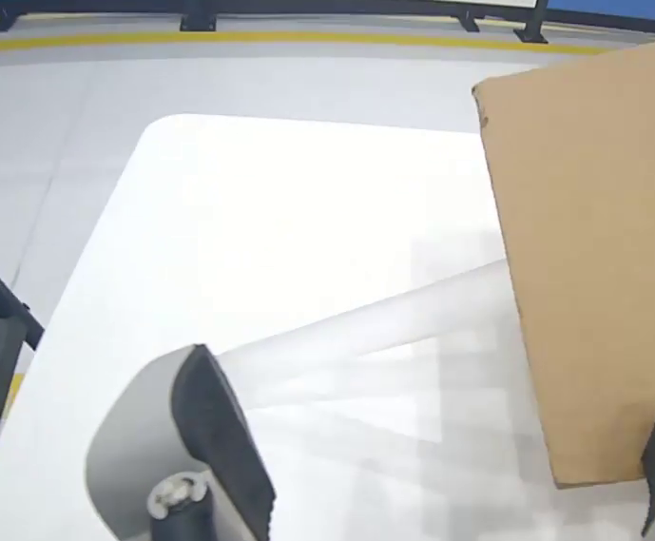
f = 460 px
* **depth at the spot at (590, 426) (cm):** 12.1
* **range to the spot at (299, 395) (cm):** 27.6
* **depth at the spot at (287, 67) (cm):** 200.2
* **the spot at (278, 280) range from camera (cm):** 34.0
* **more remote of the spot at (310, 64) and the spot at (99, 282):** spot at (310, 64)
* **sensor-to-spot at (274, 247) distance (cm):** 36.2
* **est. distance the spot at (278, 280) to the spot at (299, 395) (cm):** 9.4
